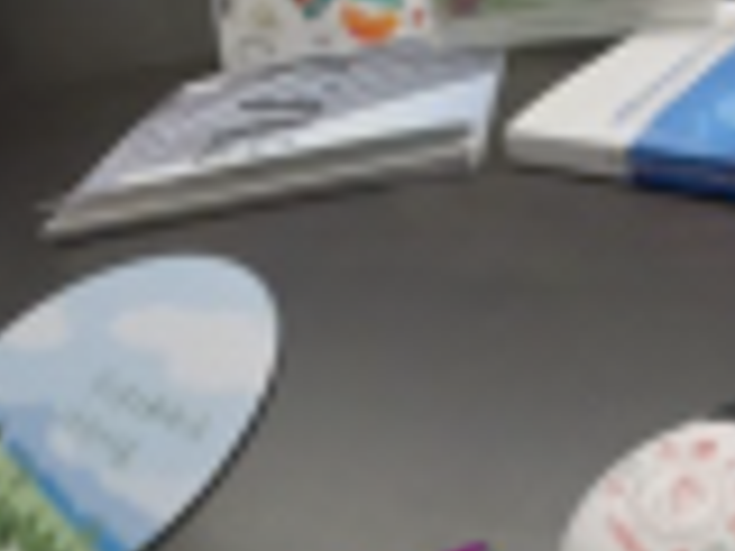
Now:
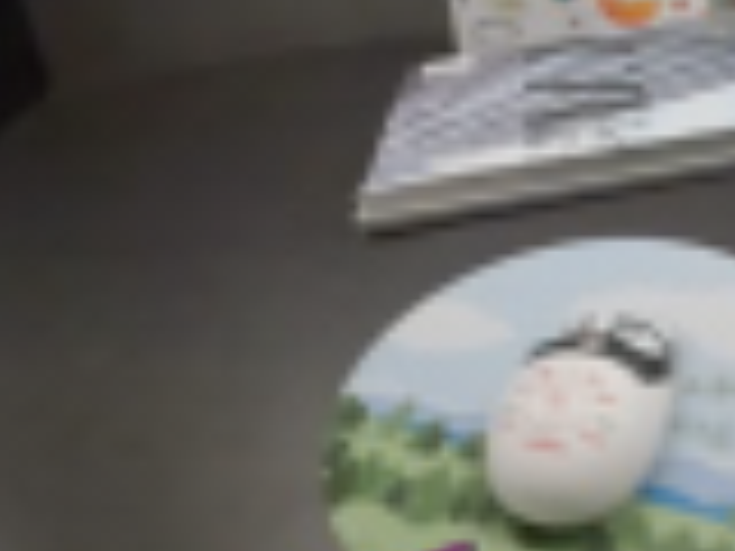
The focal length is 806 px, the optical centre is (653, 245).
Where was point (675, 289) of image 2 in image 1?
[195, 307]
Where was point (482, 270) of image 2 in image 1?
[92, 279]
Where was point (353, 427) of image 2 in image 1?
out of view
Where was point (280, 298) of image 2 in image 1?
out of view
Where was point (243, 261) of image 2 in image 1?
out of view
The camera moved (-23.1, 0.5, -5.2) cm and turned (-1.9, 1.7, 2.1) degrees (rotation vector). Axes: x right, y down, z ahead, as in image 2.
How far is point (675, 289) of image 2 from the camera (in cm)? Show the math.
Match in image 1: (195, 307)
Lens distortion: too large to triangulate
Depth ≈ 37.7 cm
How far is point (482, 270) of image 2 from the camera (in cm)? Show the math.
Match in image 1: (92, 279)
Lens distortion: too large to triangulate
Depth ≈ 40.7 cm
